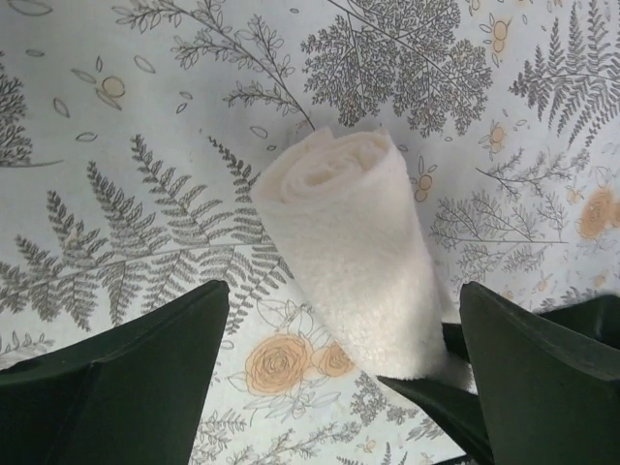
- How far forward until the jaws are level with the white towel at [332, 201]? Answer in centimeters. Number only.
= 3.3
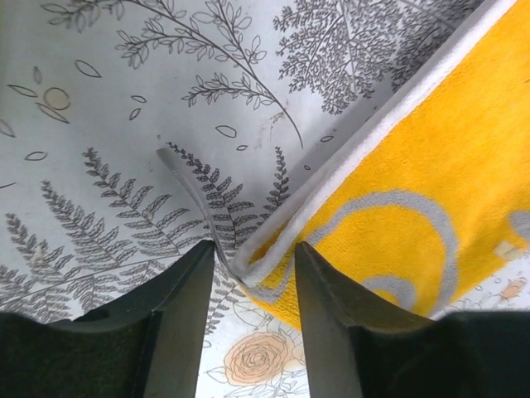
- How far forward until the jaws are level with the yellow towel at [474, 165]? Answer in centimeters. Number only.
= 3.9
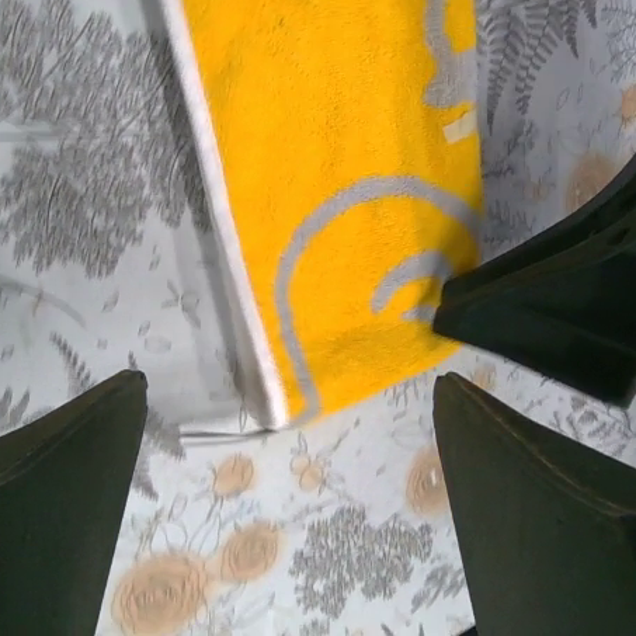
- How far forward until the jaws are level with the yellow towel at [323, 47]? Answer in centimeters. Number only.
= 12.8
